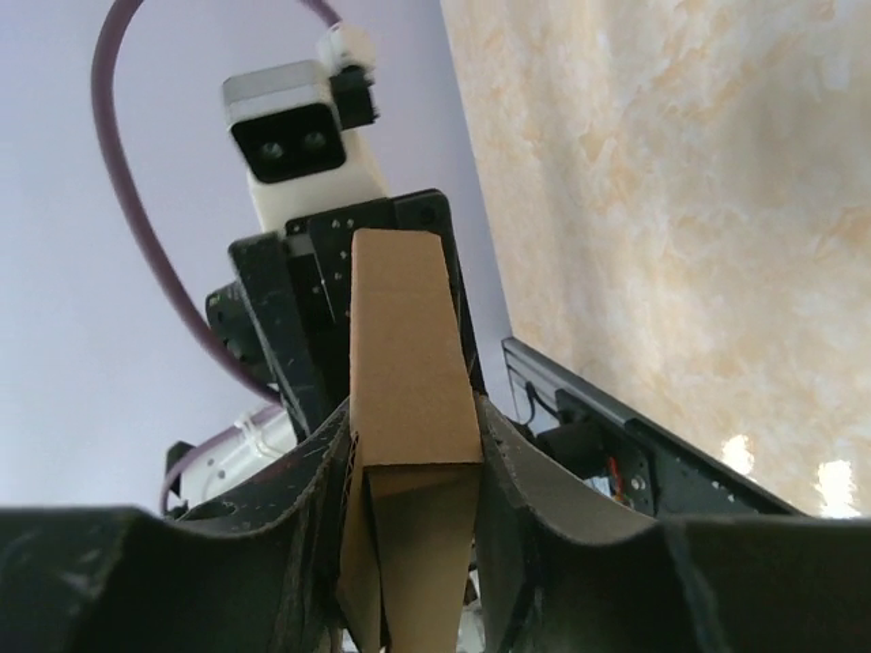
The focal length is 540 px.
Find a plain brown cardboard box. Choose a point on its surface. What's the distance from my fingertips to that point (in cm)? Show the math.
Where the fingertips would meet: at (421, 403), depth ~ 14.9 cm
Plain brown cardboard box: at (413, 404), depth ~ 11.6 cm
Forward = object depth - fingertip depth = 11.6 - 14.9 = -3.3 cm
Right of the fingertips ~ -0.1 cm
Down from the fingertips ~ -0.4 cm
Distance = sqrt(forward**2 + right**2 + down**2) = sqrt((-3.3)**2 + (-0.1)**2 + (-0.4)**2) = 3.3 cm
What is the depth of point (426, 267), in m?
0.152
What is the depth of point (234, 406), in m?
0.795
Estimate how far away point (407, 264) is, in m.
0.152
